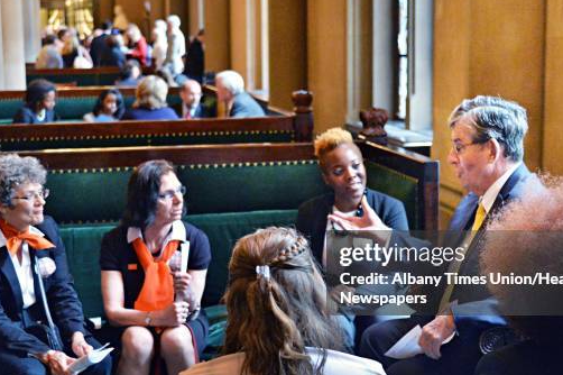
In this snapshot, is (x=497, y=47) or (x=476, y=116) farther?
(x=497, y=47)

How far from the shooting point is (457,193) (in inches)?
279

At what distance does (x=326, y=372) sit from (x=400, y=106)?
8037 millimetres

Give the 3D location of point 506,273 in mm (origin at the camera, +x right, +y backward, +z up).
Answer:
(426, -2191, -163)

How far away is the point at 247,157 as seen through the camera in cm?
561

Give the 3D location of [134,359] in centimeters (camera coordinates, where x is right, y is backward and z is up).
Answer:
(-53, -410, -61)

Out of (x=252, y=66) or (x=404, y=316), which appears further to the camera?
(x=252, y=66)

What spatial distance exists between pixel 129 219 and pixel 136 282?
24 centimetres

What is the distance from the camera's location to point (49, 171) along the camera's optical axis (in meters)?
5.28

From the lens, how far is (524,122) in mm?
3758

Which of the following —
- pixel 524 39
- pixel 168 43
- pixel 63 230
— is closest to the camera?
pixel 63 230

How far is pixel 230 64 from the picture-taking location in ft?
55.7

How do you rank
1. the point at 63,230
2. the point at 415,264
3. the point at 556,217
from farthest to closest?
the point at 63,230 → the point at 415,264 → the point at 556,217

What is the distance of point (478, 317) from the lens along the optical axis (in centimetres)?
323

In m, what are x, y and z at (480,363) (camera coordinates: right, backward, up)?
(0.41, -2.39, -0.36)

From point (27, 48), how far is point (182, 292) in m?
22.8

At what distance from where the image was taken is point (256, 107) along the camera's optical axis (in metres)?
9.01

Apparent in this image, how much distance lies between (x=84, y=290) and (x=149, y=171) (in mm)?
972

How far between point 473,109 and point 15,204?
164 cm

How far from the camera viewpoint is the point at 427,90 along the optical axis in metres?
9.20

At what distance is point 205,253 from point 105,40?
1607 centimetres

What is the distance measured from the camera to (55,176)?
17.2ft

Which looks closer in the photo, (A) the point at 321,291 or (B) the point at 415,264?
(A) the point at 321,291
